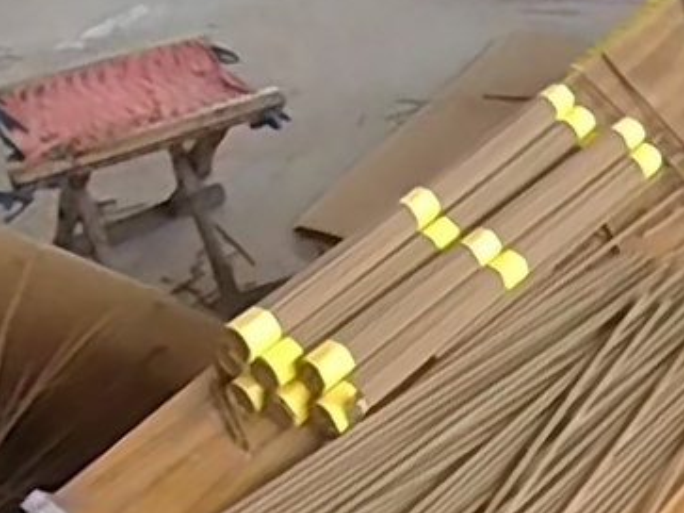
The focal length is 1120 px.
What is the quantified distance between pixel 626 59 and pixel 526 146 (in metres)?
0.212

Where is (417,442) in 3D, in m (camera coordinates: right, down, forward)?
(0.039, 0.096, 0.583)

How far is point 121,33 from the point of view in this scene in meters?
2.004

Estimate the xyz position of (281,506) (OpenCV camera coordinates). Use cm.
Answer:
(-2.9, 12.3, 56.1)

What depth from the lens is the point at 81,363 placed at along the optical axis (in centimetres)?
80.7

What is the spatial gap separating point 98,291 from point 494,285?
0.307 meters

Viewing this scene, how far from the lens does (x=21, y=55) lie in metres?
2.010

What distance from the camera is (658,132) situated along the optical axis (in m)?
0.800

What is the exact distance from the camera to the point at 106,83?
1.360 m

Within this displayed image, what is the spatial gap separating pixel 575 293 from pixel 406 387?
4.96 inches

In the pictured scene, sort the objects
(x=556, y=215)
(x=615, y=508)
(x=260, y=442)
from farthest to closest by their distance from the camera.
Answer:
(x=556, y=215) → (x=260, y=442) → (x=615, y=508)

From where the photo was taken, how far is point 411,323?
25.05 inches

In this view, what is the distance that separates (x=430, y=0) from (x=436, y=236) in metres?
1.500

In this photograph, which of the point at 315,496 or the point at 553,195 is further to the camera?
the point at 553,195

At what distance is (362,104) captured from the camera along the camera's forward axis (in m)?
1.728

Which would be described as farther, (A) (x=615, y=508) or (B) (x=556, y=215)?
(B) (x=556, y=215)

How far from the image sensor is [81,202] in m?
1.343

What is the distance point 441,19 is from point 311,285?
1486 millimetres

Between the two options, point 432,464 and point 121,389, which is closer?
point 432,464

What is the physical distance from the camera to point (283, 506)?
560 millimetres

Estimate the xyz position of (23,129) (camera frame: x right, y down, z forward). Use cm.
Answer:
(-36.3, -14.7, 132.5)

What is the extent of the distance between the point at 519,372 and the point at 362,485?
0.112 meters

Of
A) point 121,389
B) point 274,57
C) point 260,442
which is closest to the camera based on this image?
point 260,442
